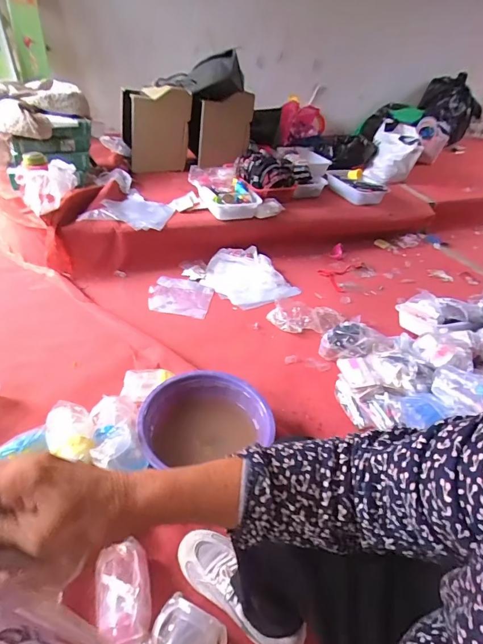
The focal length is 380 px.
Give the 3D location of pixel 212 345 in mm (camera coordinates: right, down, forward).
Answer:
(-88, 72, 1151)

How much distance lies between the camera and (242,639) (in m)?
0.611

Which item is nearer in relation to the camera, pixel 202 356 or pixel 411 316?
pixel 202 356

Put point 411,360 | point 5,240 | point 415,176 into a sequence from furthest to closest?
point 415,176, point 5,240, point 411,360

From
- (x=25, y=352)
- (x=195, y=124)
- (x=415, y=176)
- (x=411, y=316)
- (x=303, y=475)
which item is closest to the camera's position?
(x=303, y=475)

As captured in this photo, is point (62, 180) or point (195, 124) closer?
point (62, 180)

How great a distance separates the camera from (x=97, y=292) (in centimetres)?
126.3

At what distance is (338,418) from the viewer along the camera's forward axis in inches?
39.25

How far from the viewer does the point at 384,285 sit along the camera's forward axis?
5.145 ft

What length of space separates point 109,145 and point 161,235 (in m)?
0.778

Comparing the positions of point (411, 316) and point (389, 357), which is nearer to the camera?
point (389, 357)

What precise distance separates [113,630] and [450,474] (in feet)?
1.905

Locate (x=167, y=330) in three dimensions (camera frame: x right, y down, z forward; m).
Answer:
(-0.229, 0.025, 1.160)

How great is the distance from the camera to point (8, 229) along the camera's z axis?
1361 millimetres

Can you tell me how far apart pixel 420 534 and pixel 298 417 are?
2.450 ft

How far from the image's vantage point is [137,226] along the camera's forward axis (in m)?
1.339

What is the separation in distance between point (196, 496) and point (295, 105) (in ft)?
8.379

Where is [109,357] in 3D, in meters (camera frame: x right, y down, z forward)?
(-0.369, 0.100, 1.053)

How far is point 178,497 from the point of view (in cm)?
27.6

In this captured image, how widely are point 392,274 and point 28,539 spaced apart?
1684mm

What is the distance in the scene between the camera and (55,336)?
43.13 inches

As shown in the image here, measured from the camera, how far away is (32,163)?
1.234 metres

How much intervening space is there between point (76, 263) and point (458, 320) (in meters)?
1.327
